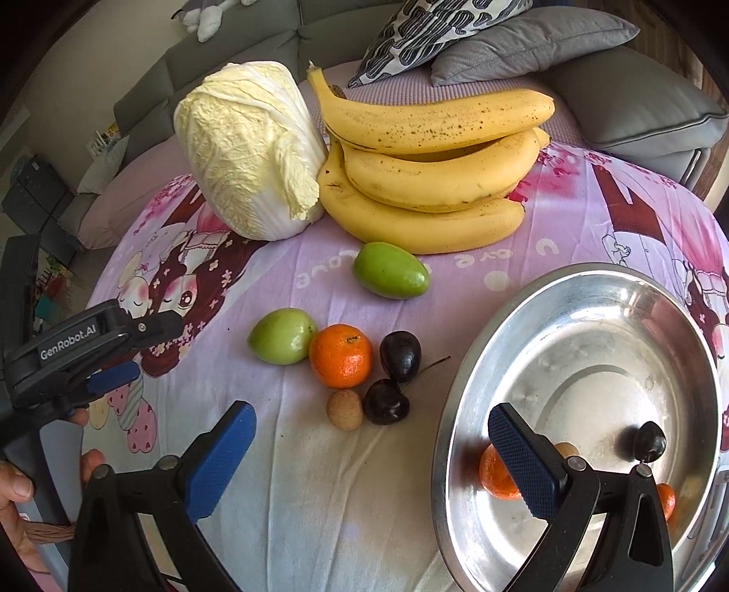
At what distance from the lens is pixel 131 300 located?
0.934ft

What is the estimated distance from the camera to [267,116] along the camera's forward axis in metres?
0.131

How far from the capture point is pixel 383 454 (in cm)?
16.0

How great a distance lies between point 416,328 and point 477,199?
4.02 inches

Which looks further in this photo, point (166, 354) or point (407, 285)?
point (166, 354)

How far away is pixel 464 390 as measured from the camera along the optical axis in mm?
134

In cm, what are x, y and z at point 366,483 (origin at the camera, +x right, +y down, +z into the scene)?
(-0.2, 10.1, 15.3)

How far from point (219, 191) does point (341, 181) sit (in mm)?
95

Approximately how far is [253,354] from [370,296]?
0.343ft

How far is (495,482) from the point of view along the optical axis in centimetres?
11.6

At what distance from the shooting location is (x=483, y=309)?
181 millimetres

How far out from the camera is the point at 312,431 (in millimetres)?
176

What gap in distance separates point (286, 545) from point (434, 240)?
0.814 ft

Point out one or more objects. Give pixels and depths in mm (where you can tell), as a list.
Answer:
- cartoon cloth (319, 501): 153 mm
- metal bowl (456, 456): 128 mm
- dark plum (652, 441)
- cabbage (246, 150): 143 mm

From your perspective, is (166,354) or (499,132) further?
(166,354)

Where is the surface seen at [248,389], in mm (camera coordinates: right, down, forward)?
(-95, 53, 199)

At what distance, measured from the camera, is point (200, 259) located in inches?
11.18

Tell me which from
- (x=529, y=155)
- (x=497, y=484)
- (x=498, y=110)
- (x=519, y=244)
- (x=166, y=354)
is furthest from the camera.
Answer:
(x=166, y=354)
